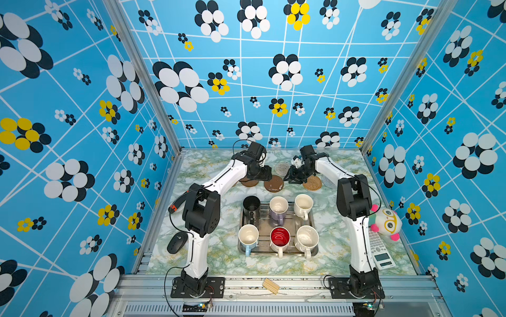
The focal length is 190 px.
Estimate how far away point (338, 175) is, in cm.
66.8
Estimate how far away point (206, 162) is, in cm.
116.5
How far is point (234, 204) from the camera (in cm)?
97.9
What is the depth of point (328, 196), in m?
1.013
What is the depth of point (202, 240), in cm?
56.7
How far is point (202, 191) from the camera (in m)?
0.559
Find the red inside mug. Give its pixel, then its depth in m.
(280, 236), 0.864 m
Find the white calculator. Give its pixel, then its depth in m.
(377, 245), 0.841 m
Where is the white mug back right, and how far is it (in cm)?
(304, 200), 90.7 cm
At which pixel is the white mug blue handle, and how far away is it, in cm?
(248, 235), 87.5 cm
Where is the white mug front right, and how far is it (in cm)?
(307, 238), 86.6 cm
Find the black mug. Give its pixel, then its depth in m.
(251, 205), 0.948 m
